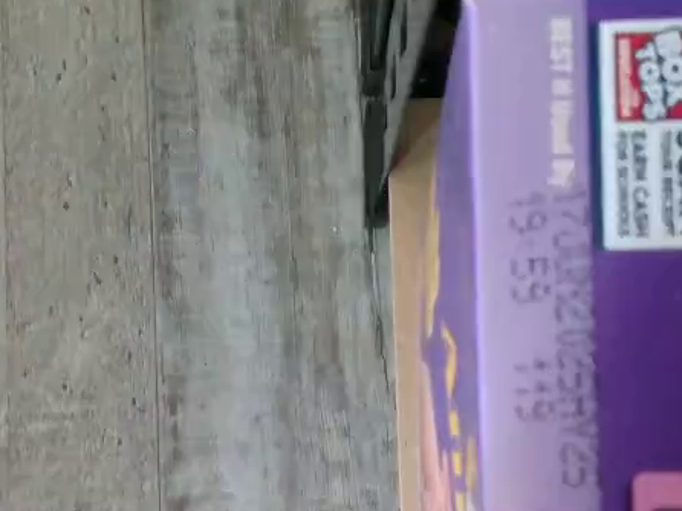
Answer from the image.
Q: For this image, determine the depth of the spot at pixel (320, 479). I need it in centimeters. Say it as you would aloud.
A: Thirty-six centimetres.
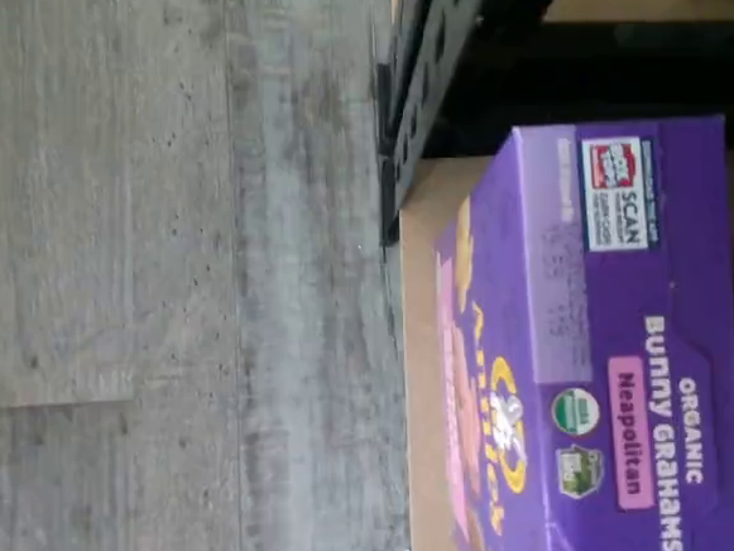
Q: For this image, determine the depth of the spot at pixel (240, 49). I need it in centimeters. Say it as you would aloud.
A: Forty-five centimetres.
